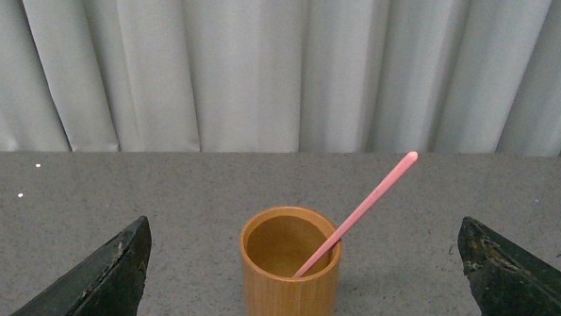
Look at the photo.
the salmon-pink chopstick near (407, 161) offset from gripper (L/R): 7.2 centimeters to the right
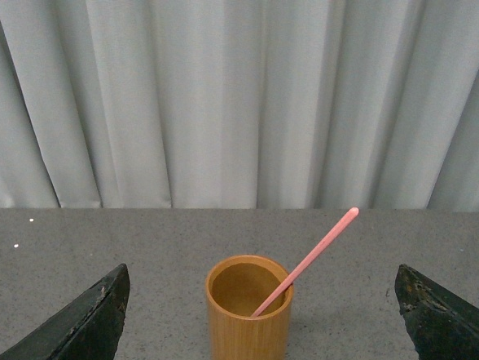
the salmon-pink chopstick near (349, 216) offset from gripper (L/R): 6.9 centimeters to the right
